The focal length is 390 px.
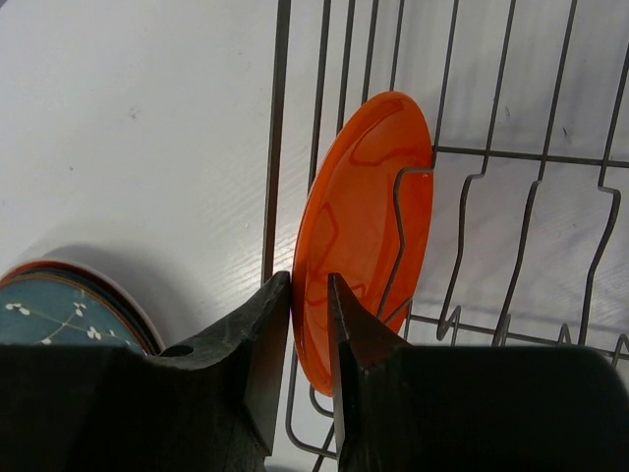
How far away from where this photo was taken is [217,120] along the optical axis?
28.7 centimetres

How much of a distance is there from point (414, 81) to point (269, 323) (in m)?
0.195

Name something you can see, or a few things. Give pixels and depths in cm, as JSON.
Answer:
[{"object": "plain orange-red round ceramic plate", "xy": [364, 236], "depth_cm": 18.5}]

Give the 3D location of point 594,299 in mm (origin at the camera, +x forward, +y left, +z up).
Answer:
(236, -167, -41)

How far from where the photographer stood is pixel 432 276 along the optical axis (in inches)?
10.24

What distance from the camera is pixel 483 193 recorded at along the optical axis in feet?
0.799

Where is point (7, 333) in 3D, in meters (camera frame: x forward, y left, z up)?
(0.331, 0.274, -0.087)

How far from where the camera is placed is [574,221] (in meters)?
0.232

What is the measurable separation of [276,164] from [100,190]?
0.164 meters

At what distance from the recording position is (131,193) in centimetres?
31.9

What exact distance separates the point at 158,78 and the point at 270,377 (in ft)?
0.869

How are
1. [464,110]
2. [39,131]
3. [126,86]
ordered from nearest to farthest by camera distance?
[464,110] < [126,86] < [39,131]

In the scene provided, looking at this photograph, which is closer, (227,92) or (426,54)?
(426,54)

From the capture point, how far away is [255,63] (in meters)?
0.271

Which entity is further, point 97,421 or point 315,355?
point 315,355

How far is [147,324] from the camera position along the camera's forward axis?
30.0 cm

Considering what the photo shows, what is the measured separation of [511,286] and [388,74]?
0.158m

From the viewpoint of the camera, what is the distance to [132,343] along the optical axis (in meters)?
0.288
